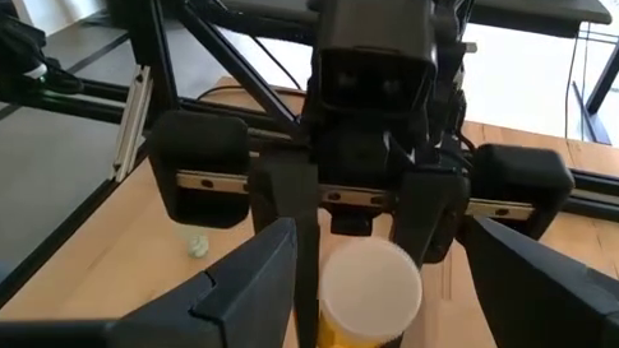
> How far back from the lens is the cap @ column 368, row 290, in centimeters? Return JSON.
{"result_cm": 10.3}
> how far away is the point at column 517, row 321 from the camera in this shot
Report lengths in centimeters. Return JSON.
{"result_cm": 7.9}
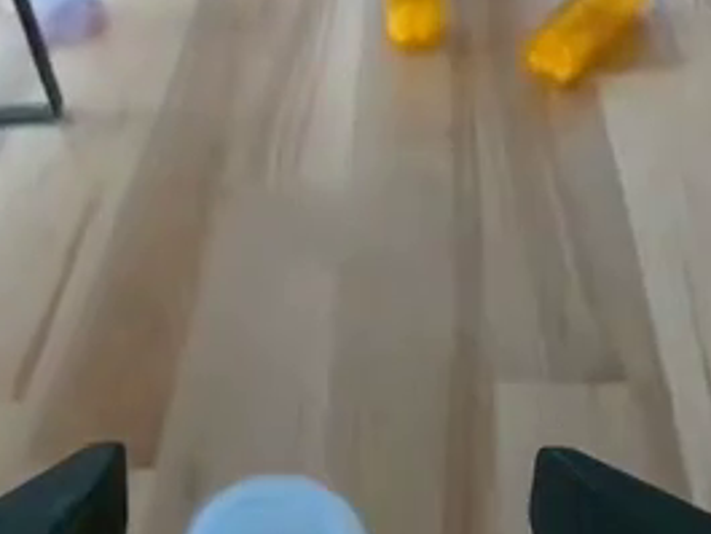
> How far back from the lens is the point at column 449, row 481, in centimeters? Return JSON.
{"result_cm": 21.9}
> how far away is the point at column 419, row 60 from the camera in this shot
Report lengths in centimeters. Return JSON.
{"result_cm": 35.8}
